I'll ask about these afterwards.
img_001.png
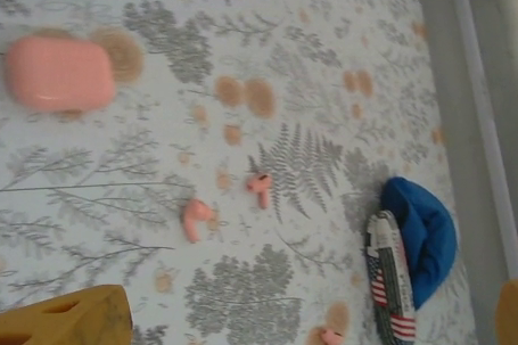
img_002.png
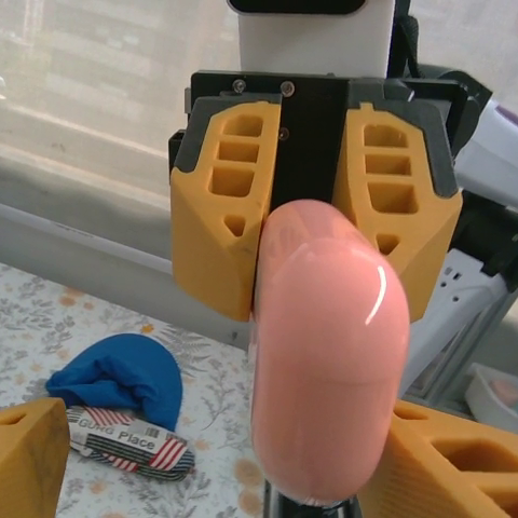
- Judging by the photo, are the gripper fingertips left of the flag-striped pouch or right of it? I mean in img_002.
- right
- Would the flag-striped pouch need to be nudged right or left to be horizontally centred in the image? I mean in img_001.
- left
